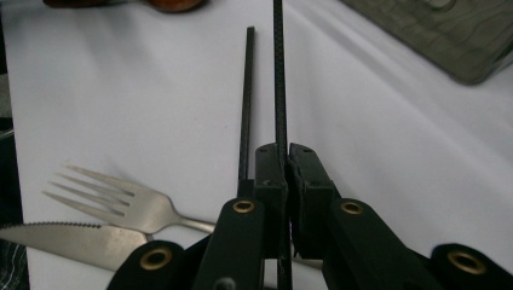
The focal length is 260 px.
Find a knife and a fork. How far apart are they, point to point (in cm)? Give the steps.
Knife: at (97, 244), depth ≈ 13.8 cm
Fork: at (143, 212), depth ≈ 14.5 cm
Gap across the image ≈ 2.6 cm
Depth gap = 14.5 − 13.8 = 0.7 cm
Distance = √(gap across the image² + depth gap²) = √(2.6² + 0.7²) = 2.7 cm
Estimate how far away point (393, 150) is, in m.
0.142
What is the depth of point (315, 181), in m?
0.075
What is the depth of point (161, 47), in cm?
21.6
